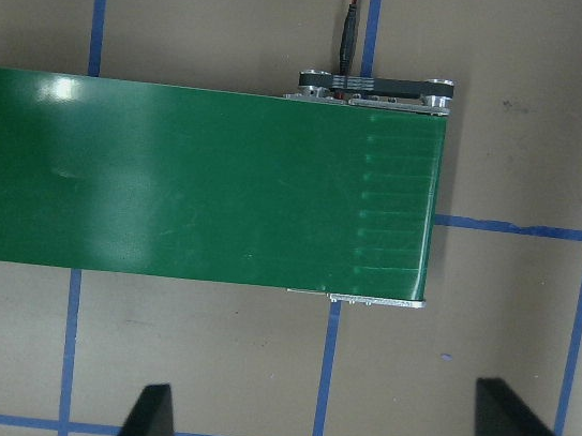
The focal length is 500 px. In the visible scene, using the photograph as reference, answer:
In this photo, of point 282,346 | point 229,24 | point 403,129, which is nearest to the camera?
point 403,129

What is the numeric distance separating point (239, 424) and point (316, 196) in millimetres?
246

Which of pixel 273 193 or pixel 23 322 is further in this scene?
pixel 23 322

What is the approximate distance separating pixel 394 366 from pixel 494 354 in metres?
0.098

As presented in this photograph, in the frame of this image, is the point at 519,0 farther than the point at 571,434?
No

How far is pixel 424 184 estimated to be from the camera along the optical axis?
1.290 ft

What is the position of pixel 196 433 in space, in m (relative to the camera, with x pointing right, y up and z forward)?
(-0.091, -0.209, 0.483)

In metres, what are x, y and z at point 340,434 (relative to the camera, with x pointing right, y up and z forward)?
(0.048, -0.212, 0.490)

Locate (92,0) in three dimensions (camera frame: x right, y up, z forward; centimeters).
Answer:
(-17.3, 19.0, 42.6)

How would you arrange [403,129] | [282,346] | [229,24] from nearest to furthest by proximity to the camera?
1. [403,129]
2. [229,24]
3. [282,346]

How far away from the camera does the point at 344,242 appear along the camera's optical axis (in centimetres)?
39.7

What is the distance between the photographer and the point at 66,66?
0.432 meters

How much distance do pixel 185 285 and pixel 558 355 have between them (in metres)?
0.368

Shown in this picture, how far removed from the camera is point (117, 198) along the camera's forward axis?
0.386m

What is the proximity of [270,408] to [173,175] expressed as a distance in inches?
9.82

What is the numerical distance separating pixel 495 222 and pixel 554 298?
3.80 inches

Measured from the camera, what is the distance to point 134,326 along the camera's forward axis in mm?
466

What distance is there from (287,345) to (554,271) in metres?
0.265

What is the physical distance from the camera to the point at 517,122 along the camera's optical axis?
458 millimetres

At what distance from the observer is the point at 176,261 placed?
0.395 metres

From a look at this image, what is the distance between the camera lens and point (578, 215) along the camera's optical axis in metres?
0.472

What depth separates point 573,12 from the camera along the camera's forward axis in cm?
44.7

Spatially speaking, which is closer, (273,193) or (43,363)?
(273,193)
